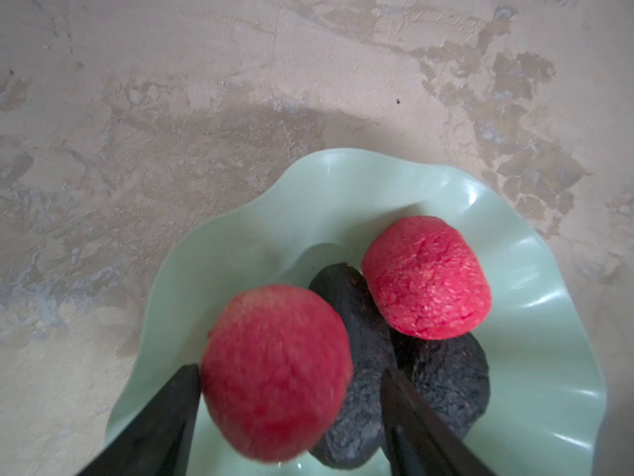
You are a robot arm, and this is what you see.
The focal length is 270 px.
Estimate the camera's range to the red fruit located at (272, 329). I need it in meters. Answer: Roughly 0.090m from the viewpoint.
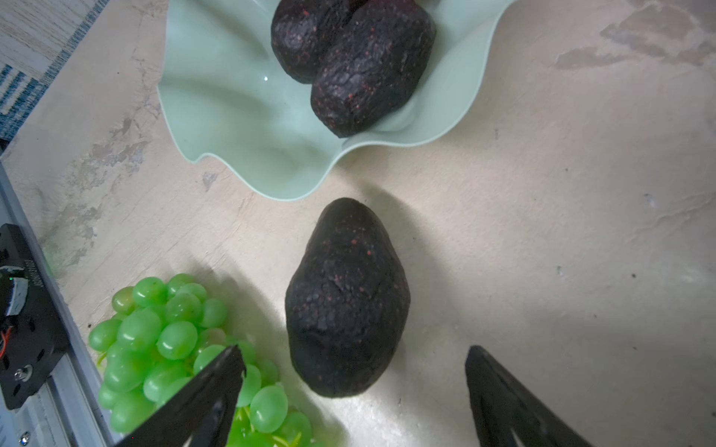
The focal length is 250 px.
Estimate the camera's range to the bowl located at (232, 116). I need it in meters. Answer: Roughly 0.182m from the viewpoint.
